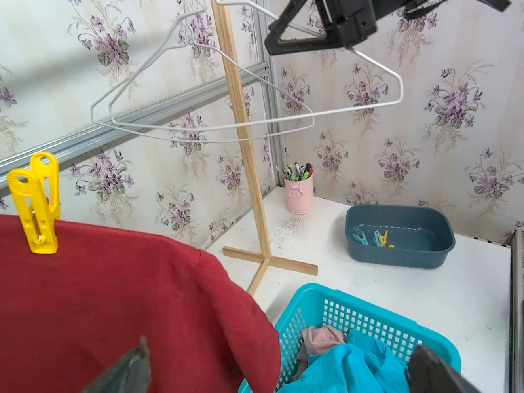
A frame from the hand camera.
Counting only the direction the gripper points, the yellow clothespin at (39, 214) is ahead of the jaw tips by 6.8 centimetres.
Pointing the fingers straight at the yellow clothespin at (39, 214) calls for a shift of 13.3 centimetres to the left and 1.9 centimetres up.
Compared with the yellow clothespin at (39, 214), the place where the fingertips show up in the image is lower.
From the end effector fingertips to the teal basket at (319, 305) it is 43.2 centimetres.
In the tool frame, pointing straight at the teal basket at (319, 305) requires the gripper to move down.
